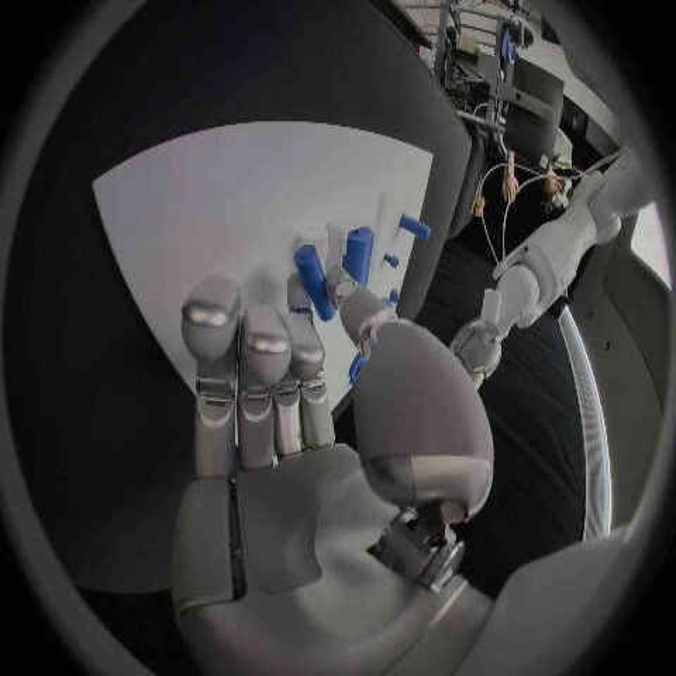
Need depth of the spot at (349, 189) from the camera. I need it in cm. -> 15.8 cm
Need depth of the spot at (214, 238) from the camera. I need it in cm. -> 9.5 cm
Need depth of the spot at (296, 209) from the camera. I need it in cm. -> 12.9 cm
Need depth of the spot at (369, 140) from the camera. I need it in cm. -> 14.5 cm
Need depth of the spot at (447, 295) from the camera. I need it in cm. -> 141.9 cm
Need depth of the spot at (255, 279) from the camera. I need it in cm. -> 13.1 cm
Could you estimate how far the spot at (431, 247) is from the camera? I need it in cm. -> 49.8 cm
